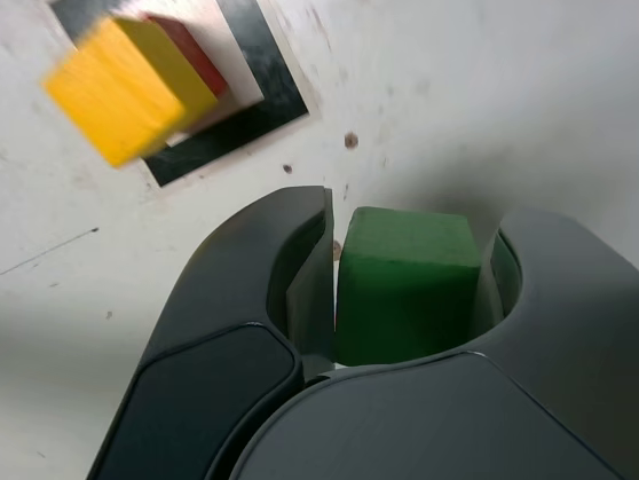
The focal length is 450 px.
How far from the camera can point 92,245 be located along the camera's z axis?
0.922 feet

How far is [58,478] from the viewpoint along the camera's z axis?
1.173 ft

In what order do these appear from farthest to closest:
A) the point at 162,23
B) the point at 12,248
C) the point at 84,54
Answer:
the point at 12,248
the point at 162,23
the point at 84,54

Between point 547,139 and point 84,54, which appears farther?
point 547,139

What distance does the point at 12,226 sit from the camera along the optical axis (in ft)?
0.921

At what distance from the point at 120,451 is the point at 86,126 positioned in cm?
16.6

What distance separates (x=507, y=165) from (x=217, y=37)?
16.9 centimetres

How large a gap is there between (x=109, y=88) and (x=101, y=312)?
17.1 cm

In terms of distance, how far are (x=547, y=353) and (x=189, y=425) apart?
0.052 metres

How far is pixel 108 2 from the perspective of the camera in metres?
0.231

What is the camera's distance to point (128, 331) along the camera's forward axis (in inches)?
11.85

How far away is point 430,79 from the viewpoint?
0.232 m

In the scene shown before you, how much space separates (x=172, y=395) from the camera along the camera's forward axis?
0.066 meters

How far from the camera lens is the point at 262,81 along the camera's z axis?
239 mm

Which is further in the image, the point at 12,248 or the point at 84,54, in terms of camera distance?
the point at 12,248

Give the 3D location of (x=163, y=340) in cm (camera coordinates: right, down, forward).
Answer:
(-2.7, 1.7, 7.6)

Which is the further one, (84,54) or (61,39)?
(61,39)

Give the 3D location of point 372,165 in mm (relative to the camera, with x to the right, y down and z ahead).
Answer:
(30, -41, 249)

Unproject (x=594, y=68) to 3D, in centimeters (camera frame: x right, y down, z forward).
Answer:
(13.7, -8.6, 22.3)

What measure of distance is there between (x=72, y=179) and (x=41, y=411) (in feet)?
0.628

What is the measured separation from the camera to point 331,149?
0.248 meters

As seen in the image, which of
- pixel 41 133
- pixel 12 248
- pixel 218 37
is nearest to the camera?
pixel 218 37

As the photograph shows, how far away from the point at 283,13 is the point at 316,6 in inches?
0.67
